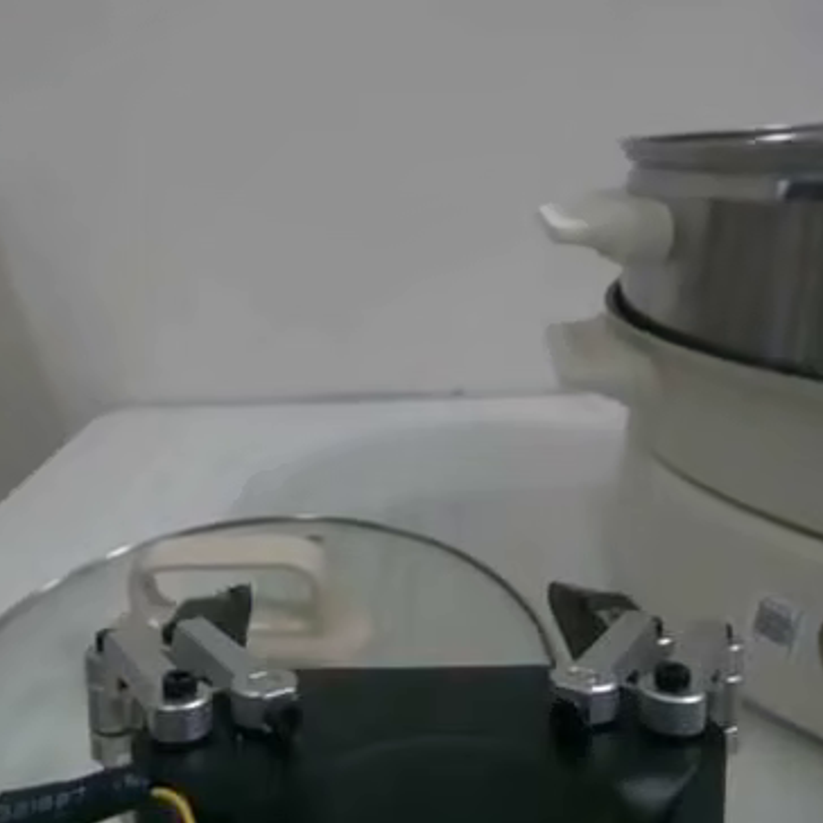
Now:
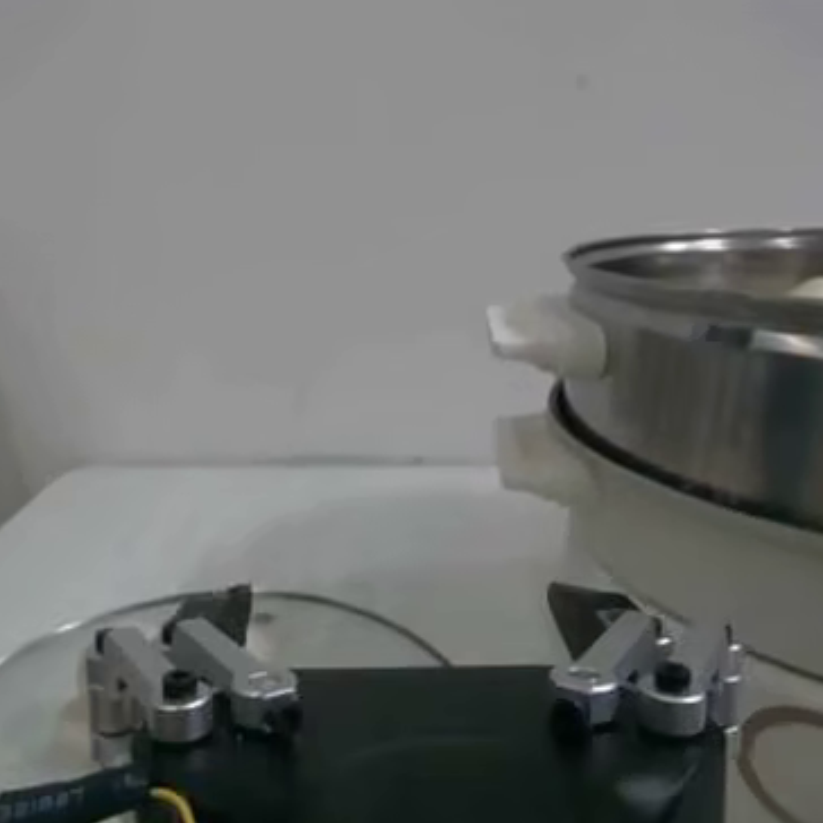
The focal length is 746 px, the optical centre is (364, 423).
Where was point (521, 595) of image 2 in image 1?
[578, 520]
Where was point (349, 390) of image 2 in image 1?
[385, 322]
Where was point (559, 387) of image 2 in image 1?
[617, 289]
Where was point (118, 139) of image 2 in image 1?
[142, 66]
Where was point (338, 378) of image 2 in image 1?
[373, 310]
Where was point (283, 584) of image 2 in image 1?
[329, 510]
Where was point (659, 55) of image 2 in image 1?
out of view
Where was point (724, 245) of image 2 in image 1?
[786, 137]
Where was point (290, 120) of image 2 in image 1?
[318, 39]
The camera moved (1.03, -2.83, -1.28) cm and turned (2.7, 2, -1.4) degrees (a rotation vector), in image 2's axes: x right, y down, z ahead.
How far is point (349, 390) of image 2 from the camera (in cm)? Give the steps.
Same point in image 1: (385, 322)
Lens distortion: small
Without the rotation = (385, 322) rotated by (-2.7, -2, 1.4) degrees = (361, 358)
Disparity in y = 358 − 390 = -32 px
Pixels from centre = 358 − 423 = -65 px
Depth = (focal length × move down − pixels from centre × move ahead) / disparity = (746 × (-2.83) − (-65) × (-1.28)) / (-32) = (-2111.18 − 83.2) / (-32) = -2194.38 / (-32) = 68.6 cm
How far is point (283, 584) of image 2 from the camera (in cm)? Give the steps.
Same point in image 1: (329, 510)
Lens distortion: small
Without the rotation = (329, 510) rotated by (-2.7, -2, 1.4) degrees = (300, 545)
Disparity in y = 545 − 584 = -39 px
Pixels from centre = 545 − 423 = 122 px
Depth = (focal length × move down − pixels from centre × move ahead) / disparity = (746 × (-2.83) − 122 × (-1.28)) / (-39) = (-2111.18 − (-156.16)) / (-39) = -1955.02 / (-39) = 50.1 cm
